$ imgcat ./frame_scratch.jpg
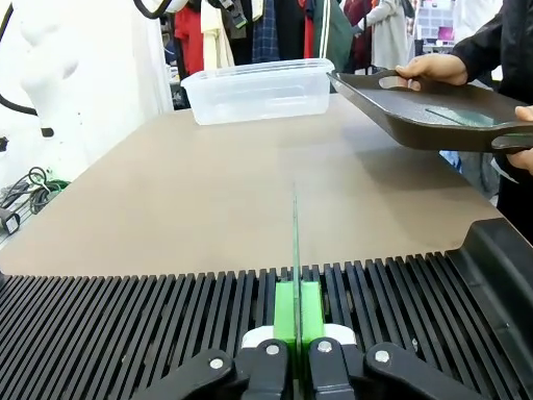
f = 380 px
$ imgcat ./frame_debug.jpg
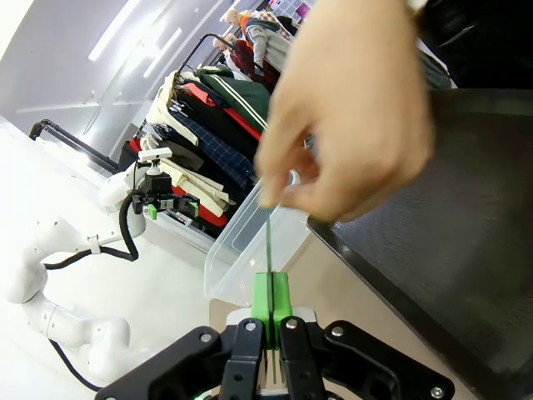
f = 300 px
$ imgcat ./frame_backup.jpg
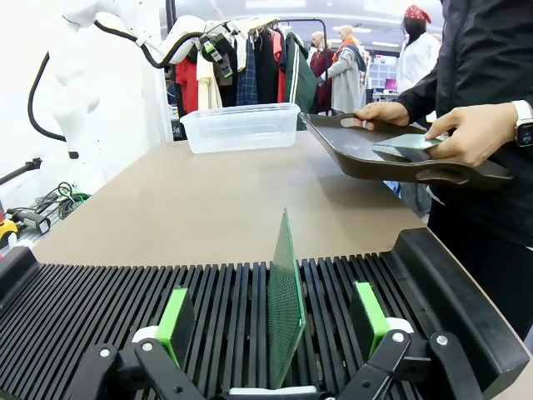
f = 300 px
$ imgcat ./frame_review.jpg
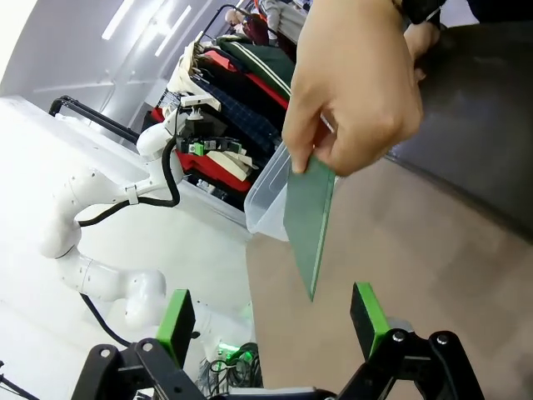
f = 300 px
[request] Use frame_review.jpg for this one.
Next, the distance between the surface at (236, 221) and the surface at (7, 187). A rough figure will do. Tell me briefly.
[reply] The distance is about 176 centimetres.
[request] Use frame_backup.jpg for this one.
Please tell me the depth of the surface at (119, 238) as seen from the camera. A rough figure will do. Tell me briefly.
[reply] About 38 centimetres from the camera.
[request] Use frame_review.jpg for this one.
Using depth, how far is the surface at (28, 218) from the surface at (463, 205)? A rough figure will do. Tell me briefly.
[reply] Straight line: 241 centimetres.
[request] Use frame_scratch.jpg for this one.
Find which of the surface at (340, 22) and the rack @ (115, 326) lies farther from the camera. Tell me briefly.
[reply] I'd go with the surface at (340, 22).
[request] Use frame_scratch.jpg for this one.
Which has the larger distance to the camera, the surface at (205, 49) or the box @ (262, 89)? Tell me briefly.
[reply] Probably the surface at (205, 49).
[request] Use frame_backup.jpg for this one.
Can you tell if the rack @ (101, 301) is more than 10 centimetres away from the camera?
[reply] yes
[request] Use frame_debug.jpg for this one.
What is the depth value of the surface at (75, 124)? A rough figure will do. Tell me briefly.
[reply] 308 centimetres.
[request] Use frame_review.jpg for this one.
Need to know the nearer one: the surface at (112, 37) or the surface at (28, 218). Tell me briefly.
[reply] It looks like the surface at (28, 218) is nearer.
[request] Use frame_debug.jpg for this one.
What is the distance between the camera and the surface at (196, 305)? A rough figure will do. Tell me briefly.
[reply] Roughly 189 centimetres.
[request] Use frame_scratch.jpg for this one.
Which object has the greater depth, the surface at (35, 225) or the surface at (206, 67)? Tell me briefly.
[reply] The surface at (206, 67) is farther.
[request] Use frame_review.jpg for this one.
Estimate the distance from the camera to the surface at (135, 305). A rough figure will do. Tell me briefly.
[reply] Approximately 74 centimetres.
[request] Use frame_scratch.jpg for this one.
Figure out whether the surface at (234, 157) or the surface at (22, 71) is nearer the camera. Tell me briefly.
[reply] Pretty sure it's the surface at (234, 157).
